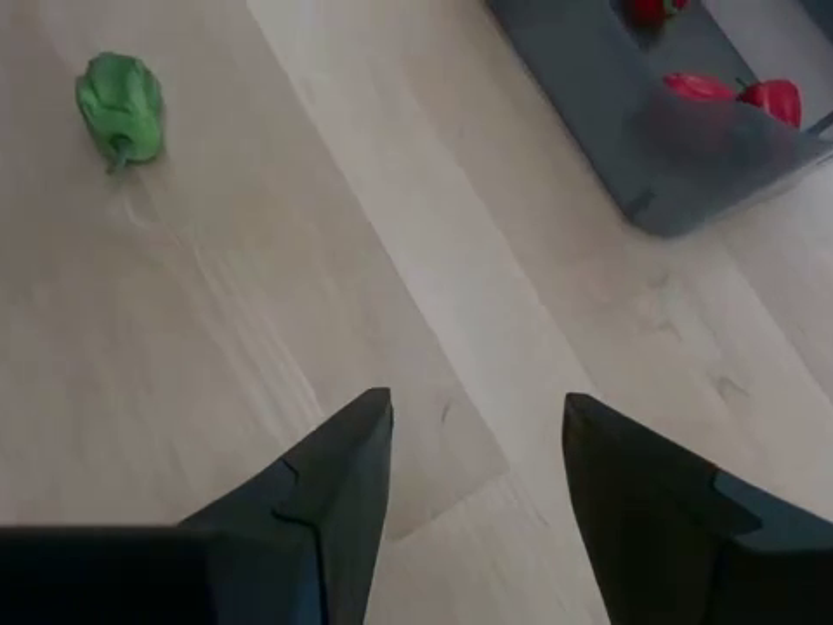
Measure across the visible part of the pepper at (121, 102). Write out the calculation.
Physical size: about 3.9 cm
Opposite edges: (99, 53), (149, 162)
Size in pixels = sqrt((149 - 99)^2 + (162 - 53)^2) = 120 px
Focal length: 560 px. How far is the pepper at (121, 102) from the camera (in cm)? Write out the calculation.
Depth = focal length * physical size / size in pixels = 560 * 3.9 / 120 = 18.2 cm
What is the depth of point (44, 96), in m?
0.203
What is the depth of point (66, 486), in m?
0.163
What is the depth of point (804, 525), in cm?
6.0
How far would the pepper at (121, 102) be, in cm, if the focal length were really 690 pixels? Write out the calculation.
Depth = focal length * physical size / size in pixels = 690 * 3.9 / 120 = 22.4 cm
